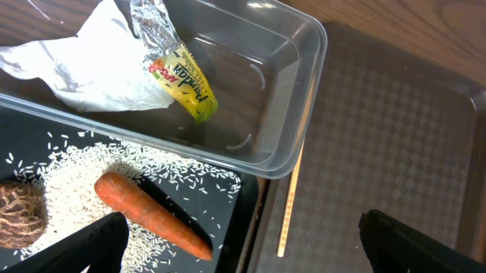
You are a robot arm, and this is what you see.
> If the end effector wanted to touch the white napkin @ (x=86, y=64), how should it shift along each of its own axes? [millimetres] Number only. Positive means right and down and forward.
-149, -32, 167
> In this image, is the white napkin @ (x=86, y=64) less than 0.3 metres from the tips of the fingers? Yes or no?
yes
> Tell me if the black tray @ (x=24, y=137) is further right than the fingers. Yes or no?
no
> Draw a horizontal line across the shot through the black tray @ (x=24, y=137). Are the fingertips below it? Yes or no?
yes
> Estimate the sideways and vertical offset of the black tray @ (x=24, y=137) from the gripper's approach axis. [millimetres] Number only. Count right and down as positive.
-206, 29
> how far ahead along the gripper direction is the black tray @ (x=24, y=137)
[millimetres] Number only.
134
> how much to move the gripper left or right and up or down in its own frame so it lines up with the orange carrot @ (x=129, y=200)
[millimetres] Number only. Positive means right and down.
-104, 77
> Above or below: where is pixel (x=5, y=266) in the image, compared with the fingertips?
below
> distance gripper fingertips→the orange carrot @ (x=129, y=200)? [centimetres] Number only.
16.5
